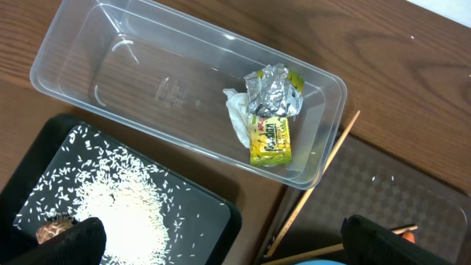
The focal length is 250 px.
How far past the fingertips, in the pointing direction, is the black tray at (2, 242)? Measure in millimeters. Answer in a sentence. -> The gripper's remaining advance to be level with the black tray at (2, 242) is 153 mm.
How far above or below the gripper's pointing line is the black tray at (2, 242) in the wrist camera image? Measure in millimeters. Answer in a sentence. -> In the wrist camera image, the vertical offset of the black tray at (2, 242) from the gripper's pointing line is 179 mm down.
Is the black tray at (2, 242) sitting left or right of the fingertips? Answer in a sentence. -> To line up with the black tray at (2, 242), the gripper must shift left.
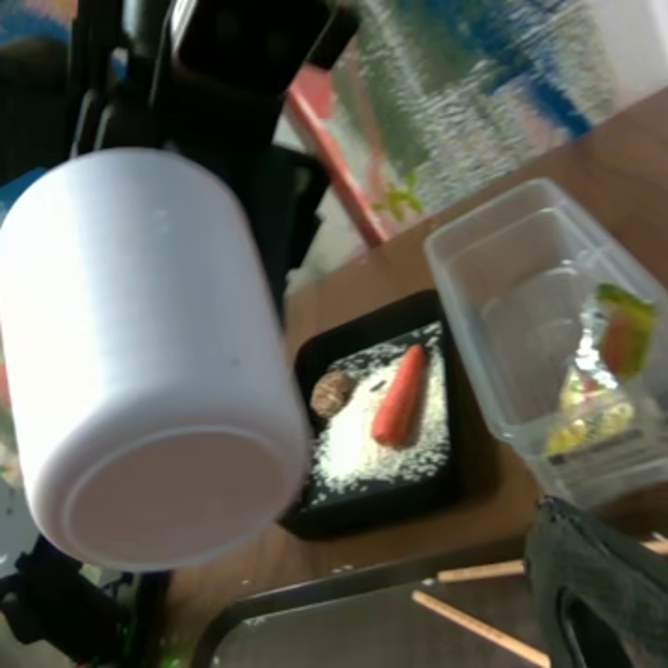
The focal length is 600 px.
How far past the fingertips, in the pointing direction, is the wooden chopstick at (444, 609)? Measure in millimeters. Answer in a sentence. -> The gripper's remaining advance to be level with the wooden chopstick at (444, 609) is 229 mm.
How far above or below the gripper's pointing line is the wooden chopstick at (444, 609) in the wrist camera image? Measure in millimeters. Answer in a sentence. -> In the wrist camera image, the vertical offset of the wooden chopstick at (444, 609) from the gripper's pointing line is 279 mm down.
Is the wooden chopstick at (444, 609) sitting left or right of the fingertips? Answer in a sentence. -> To line up with the wooden chopstick at (444, 609), the gripper must shift right.
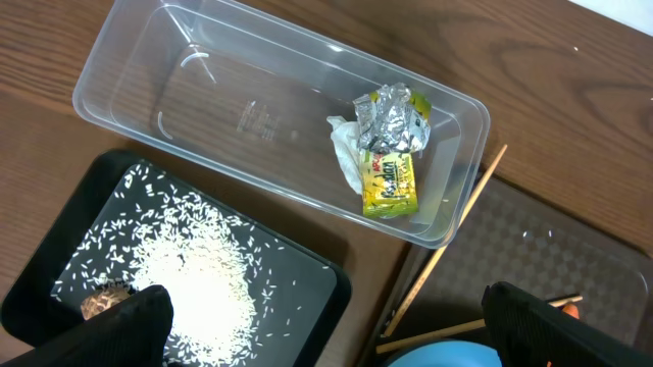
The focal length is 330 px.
How far past the fingertips, in the pointing direction, is the shallow black tray at (37, 317)? Measure in millimeters. Answer in a sentence. -> The gripper's remaining advance to be level with the shallow black tray at (37, 317) is 153 mm.
How far above or below the gripper's pointing line is the shallow black tray at (37, 317) in the wrist camera image? Measure in millimeters. Answer in a sentence. -> In the wrist camera image, the vertical offset of the shallow black tray at (37, 317) from the gripper's pointing line is 179 mm down.
Is the shallow black tray at (37, 317) sitting left or right of the fingertips? Answer in a sentence. -> To line up with the shallow black tray at (37, 317), the gripper must shift left.
